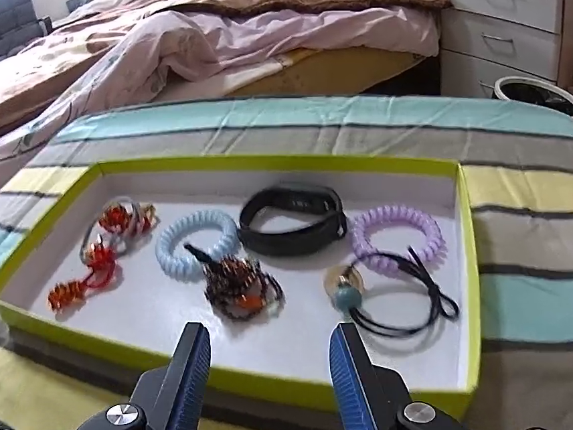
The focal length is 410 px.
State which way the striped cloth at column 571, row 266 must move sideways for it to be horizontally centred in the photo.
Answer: Left
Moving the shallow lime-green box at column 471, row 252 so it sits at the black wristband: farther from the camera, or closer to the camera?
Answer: Farther
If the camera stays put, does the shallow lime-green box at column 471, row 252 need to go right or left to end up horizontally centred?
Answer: Left
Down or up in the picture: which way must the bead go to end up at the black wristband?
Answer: Up
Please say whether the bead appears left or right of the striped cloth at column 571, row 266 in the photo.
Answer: Left
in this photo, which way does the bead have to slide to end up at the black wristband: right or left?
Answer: Left
